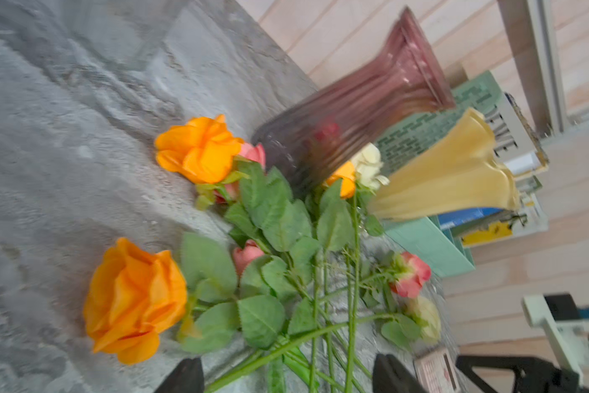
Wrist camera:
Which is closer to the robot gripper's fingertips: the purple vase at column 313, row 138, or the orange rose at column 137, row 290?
The orange rose
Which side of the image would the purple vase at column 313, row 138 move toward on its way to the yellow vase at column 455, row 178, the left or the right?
Right
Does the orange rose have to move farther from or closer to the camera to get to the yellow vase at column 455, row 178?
Farther
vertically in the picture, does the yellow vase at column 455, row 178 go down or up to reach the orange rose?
Down
